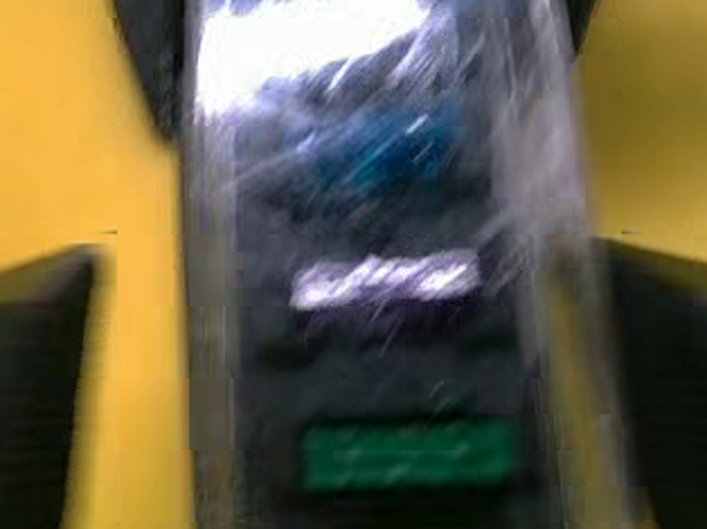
The distance from the camera to the small fuses at <408, 451> is 9.8 cm.
In the comparison between pixel <582, 442> and pixel <50, 104>, the closer to the camera is pixel <582, 442>.
Pixel <453, 133> is at a depth of 10.5 cm.
The picture puts pixel <136, 151> at a depth of 13.1 cm.
